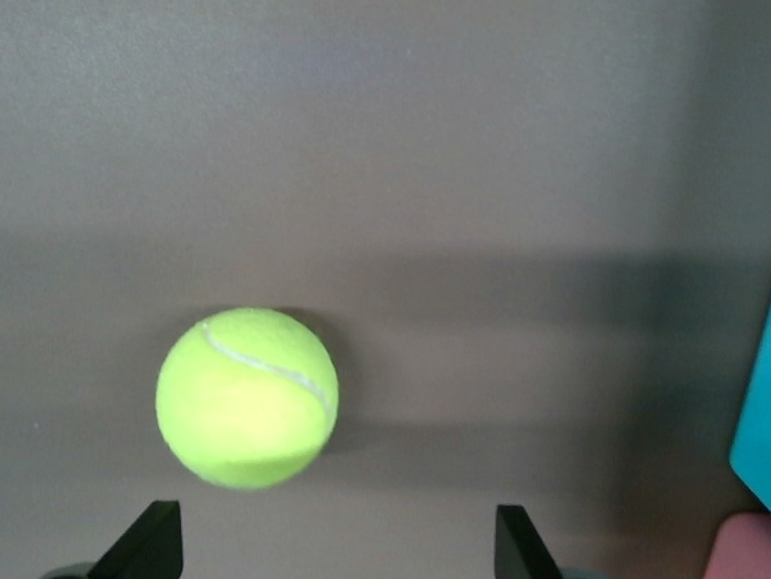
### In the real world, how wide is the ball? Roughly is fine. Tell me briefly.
0.06 meters, roughly.

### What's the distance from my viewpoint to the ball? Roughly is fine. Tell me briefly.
Roughly 0.17 meters.

